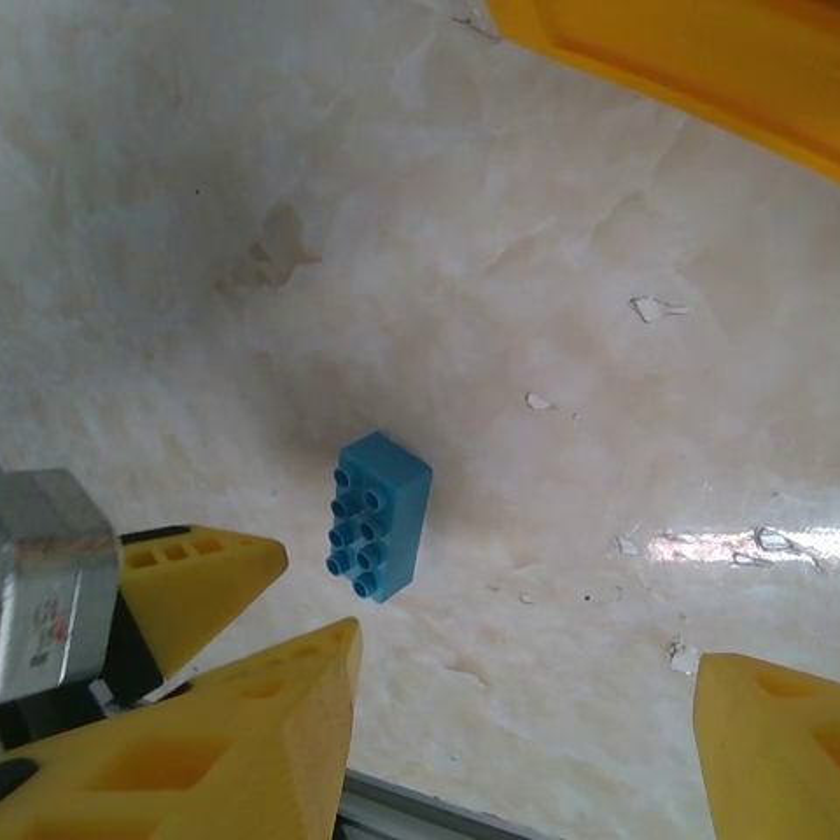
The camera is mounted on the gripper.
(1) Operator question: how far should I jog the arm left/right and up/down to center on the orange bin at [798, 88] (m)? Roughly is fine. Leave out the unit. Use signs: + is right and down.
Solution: (+0.05, -0.07)
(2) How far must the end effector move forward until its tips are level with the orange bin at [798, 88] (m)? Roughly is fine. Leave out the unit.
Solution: 0.06
